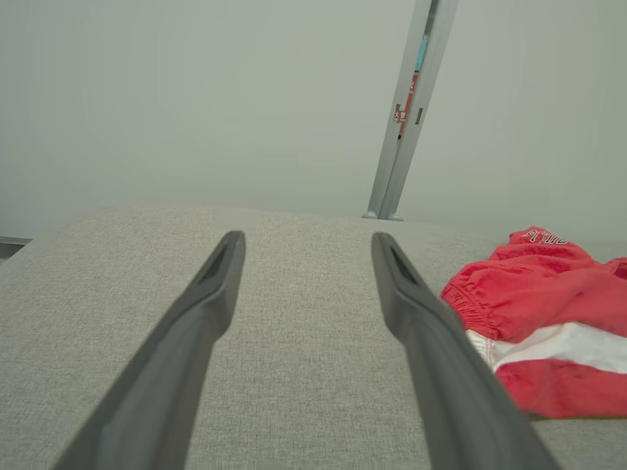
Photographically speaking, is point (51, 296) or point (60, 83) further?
point (60, 83)

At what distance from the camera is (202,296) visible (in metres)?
0.078

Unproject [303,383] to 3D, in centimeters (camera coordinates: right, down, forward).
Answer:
(-0.7, 10.8, 23.3)

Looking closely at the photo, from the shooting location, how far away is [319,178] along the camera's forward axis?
2.502 ft

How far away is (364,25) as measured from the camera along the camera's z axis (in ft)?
1.990

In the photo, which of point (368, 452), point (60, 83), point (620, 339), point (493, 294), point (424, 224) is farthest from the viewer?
point (60, 83)

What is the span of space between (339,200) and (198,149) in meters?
0.355

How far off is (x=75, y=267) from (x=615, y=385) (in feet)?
1.617

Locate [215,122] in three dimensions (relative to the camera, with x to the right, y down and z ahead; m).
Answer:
(-0.216, -0.249, 0.681)

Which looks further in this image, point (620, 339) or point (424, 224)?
point (424, 224)

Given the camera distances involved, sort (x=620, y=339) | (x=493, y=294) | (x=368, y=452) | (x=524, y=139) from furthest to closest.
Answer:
(x=524, y=139) → (x=620, y=339) → (x=493, y=294) → (x=368, y=452)

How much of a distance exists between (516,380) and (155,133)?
0.751 metres

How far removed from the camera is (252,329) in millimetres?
266

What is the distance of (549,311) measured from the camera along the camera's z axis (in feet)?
0.820

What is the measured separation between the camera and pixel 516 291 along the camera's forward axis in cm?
26.1

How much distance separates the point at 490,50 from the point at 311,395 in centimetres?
74.1

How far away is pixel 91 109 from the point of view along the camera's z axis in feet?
2.131

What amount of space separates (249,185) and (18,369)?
0.593 metres

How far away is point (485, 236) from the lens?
485 millimetres

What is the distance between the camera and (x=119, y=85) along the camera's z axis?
2.066 ft

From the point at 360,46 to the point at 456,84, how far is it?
22.1 centimetres

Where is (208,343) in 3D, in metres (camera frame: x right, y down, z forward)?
(-0.025, 0.026, 0.076)

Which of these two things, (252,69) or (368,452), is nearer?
(368,452)
